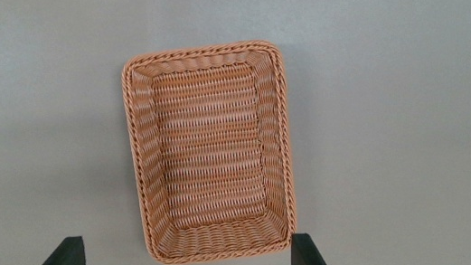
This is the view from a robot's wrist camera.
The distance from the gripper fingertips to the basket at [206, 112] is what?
About 42.6 cm
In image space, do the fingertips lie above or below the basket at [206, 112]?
Below
